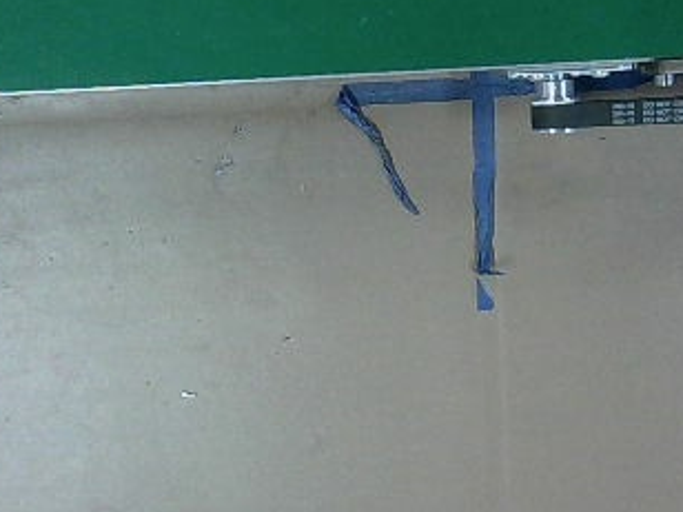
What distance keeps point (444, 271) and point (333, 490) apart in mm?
115

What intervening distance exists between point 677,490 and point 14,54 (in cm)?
34.7

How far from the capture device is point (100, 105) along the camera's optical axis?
0.456 m

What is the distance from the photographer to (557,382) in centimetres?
47.4

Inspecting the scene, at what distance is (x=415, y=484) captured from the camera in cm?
48.3

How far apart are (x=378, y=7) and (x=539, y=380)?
0.193 meters

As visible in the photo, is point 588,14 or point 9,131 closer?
point 588,14

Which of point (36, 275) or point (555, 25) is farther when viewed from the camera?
point (36, 275)

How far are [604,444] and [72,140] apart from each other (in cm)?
27.8

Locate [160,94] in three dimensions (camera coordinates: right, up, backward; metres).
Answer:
(-0.080, 0.072, -0.455)

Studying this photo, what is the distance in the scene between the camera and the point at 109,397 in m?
0.478

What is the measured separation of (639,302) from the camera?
468 mm

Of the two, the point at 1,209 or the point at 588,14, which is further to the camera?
the point at 1,209

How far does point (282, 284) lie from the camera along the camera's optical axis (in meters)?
0.468

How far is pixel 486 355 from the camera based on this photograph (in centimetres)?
47.2

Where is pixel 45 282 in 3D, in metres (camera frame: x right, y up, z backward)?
(-0.134, -0.012, -0.470)

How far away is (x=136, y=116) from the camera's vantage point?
457 millimetres

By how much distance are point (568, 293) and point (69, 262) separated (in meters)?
0.226

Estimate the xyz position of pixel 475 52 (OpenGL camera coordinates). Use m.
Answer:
(0.050, 0.076, -0.382)

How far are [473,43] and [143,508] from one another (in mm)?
264

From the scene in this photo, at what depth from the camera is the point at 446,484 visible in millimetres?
482
